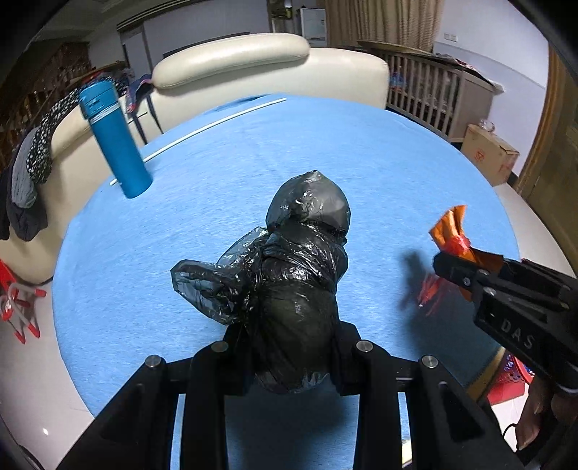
- In this image, which is closer: the cream sofa near 253,72 or the crumpled black plastic bag near 300,260?
= crumpled black plastic bag
- In this image, which is closer: the point at 452,381 or the point at 369,268?
= point at 452,381
- In this image, which is closer: the blue table near 325,152 or the point at 436,102?
= blue table near 325,152
- In this image, which is closer: the blue flask near 112,137 or the point at 196,70?
= blue flask near 112,137
- In this image, which is closer: the point at 308,265 or the point at 324,154?
= point at 308,265
- What is the distance between the cream sofa near 253,72 and the blue flask near 112,137, measured point to point (m)? Number only.
= 0.533
